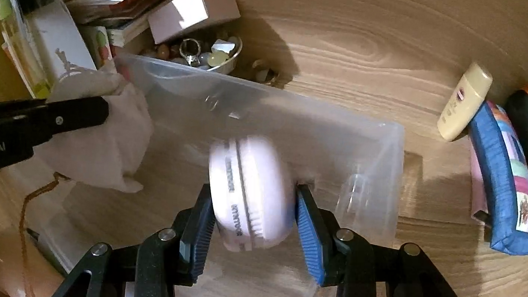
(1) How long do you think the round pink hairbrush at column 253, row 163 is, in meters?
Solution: ~0.05 meters
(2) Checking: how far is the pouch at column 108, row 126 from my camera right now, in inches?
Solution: ~5 inches
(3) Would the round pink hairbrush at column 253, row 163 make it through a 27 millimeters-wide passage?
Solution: no
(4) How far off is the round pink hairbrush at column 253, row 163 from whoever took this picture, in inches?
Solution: ~4 inches
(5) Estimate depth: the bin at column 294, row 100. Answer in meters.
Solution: ~0.14 meters
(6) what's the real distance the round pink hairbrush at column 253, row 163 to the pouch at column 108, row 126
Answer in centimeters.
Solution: ~11 centimeters
